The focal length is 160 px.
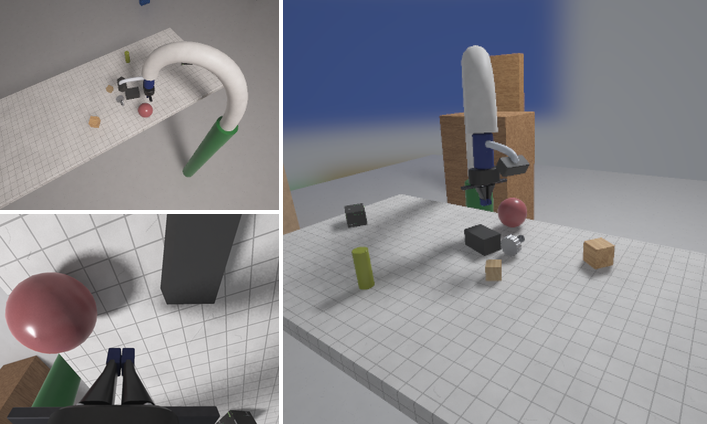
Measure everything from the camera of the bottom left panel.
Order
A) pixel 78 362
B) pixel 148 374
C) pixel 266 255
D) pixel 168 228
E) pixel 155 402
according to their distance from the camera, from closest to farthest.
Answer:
pixel 168 228, pixel 266 255, pixel 78 362, pixel 148 374, pixel 155 402

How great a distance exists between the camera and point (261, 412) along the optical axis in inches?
12.70

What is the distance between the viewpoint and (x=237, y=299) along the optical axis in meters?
0.174

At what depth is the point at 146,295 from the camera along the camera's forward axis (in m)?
0.166

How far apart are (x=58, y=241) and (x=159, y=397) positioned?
264mm

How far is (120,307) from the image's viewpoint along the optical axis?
172 mm

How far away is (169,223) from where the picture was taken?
0.120m

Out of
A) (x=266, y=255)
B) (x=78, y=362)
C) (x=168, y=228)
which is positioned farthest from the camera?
(x=78, y=362)

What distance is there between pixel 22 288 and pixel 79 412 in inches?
3.44

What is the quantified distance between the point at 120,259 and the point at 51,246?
0.059m

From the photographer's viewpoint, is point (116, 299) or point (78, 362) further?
point (78, 362)

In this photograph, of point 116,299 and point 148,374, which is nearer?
point 116,299

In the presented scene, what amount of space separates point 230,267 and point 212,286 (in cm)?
4.7

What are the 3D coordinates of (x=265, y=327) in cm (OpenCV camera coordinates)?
(15.6, 1.1, 19.8)

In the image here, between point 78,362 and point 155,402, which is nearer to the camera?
point 78,362

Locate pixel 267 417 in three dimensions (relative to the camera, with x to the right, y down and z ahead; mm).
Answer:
(269, 207, 336)

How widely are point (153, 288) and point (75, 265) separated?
7.7 cm

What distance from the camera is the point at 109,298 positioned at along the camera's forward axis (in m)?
0.166

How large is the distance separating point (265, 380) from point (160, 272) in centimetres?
26.0

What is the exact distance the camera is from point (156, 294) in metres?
0.166

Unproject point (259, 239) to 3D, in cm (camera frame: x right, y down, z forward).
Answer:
(10.7, -7.0, 14.1)

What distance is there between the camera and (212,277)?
0.123m

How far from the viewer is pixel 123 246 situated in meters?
0.138
